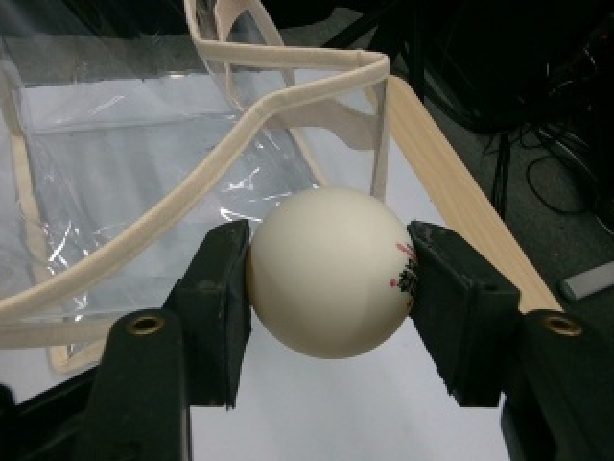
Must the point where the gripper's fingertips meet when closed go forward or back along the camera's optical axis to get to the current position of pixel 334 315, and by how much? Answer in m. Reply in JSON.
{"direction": "back", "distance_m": 0.029}

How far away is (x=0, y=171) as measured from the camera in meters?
0.32

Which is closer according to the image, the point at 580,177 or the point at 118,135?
the point at 118,135

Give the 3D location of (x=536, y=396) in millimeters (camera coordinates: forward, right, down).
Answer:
(65, 36, 26)

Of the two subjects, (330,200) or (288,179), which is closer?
(330,200)

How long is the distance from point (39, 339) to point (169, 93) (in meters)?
0.29

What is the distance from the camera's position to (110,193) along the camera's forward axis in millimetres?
337

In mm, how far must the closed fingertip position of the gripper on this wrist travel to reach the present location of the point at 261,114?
94

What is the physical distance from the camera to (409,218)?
1.371 feet

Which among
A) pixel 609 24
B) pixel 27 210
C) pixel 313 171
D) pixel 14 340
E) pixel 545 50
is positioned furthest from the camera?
pixel 609 24

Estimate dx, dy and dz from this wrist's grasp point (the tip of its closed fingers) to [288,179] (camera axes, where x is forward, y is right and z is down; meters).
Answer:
(0.284, -0.023, -0.055)

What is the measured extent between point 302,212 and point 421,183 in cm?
38.0

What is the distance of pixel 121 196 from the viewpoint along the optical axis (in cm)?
33.8

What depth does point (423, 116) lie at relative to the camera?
0.53m

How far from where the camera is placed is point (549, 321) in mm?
71

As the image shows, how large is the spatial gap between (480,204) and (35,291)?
460 mm

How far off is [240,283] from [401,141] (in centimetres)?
44.3

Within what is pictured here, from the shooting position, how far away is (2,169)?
0.32 metres

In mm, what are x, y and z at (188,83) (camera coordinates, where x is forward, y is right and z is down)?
(413, -118, -147)

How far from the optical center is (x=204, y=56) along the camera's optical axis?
218 mm

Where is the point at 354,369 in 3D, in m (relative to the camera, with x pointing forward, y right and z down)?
(0.323, 0.036, 0.107)

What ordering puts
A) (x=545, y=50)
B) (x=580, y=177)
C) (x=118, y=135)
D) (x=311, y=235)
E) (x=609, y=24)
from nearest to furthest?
(x=311, y=235) → (x=118, y=135) → (x=545, y=50) → (x=609, y=24) → (x=580, y=177)

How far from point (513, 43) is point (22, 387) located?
148.3cm

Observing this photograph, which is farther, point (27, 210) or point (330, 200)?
point (27, 210)

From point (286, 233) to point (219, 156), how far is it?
81 millimetres

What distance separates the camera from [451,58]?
4.705 feet

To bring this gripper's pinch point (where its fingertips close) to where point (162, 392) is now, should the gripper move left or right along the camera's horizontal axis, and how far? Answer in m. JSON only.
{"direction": "left", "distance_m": 0.025}
